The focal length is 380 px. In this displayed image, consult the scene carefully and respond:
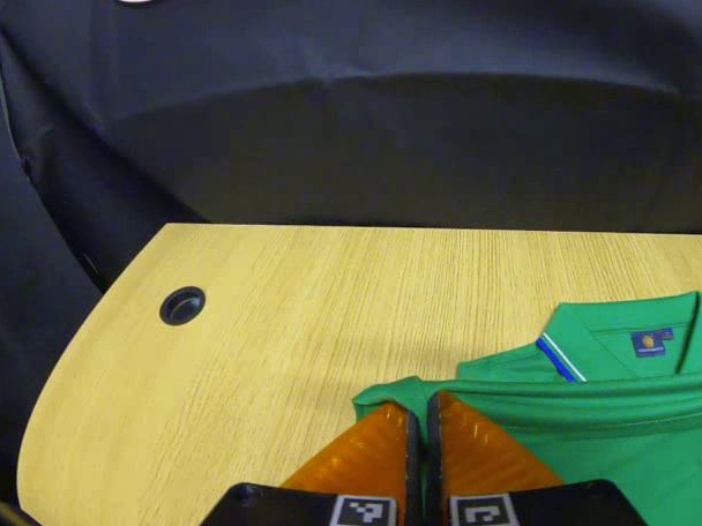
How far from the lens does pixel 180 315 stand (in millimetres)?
336

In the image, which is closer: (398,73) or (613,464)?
(613,464)

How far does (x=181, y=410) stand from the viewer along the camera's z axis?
9.87 inches

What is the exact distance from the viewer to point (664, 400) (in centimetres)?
15.0

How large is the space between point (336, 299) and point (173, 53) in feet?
1.071

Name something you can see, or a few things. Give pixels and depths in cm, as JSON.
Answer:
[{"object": "green polo shirt", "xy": [699, 448], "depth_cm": 12.4}, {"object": "wooden table", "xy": [248, 378], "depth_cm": 26.7}, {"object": "collar", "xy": [635, 344], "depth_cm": 20.6}]

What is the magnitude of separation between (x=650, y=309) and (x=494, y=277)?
140 millimetres

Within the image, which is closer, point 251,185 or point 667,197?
point 667,197

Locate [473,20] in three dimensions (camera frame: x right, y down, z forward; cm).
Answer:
(8.2, -21.0, 21.2)

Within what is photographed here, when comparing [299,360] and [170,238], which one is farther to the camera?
[170,238]

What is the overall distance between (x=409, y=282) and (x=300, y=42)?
257 millimetres

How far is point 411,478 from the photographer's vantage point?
88 mm

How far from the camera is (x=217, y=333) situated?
309 mm

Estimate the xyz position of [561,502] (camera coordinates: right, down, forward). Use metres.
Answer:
(0.044, 0.065, 0.058)

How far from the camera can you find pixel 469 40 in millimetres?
224

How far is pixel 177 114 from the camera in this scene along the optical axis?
1.103 ft

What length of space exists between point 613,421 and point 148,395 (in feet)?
1.135

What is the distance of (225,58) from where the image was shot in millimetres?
285
